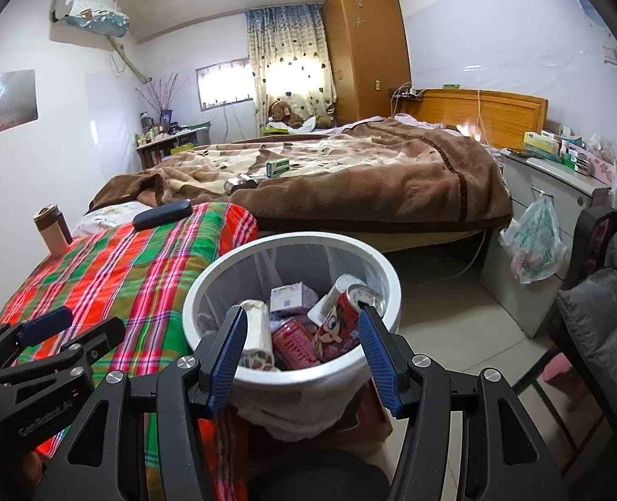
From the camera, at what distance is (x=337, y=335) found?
247mm

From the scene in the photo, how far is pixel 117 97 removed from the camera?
157.2 cm

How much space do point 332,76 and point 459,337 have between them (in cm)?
265.0

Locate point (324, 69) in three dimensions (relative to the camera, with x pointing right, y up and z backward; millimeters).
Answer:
(184, 1934, -2226)

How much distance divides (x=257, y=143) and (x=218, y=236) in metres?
1.325

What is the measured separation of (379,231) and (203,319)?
594 millimetres

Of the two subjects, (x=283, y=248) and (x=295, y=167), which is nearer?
(x=283, y=248)

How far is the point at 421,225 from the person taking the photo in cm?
74.3

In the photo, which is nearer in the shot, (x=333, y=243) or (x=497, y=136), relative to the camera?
(x=333, y=243)

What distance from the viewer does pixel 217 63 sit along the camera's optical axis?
6.957 ft

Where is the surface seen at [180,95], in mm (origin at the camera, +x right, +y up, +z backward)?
(-1423, 1750, -2206)

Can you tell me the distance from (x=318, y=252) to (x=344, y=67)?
7.435ft

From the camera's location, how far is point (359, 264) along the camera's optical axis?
0.329 m

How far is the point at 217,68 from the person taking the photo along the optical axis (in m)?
2.158

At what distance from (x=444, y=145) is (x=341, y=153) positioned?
0.496m

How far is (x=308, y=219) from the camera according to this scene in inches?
27.91

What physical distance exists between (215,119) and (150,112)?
31.23 inches

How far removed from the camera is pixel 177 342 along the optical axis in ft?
0.722

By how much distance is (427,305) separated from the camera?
871 millimetres

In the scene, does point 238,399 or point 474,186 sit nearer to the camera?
point 238,399

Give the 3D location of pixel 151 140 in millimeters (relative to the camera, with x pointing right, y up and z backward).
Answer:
(-1634, 1159, -2116)

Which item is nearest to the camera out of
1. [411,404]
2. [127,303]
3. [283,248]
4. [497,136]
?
[411,404]

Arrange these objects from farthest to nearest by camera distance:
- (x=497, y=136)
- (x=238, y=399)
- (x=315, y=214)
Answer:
(x=497, y=136), (x=315, y=214), (x=238, y=399)
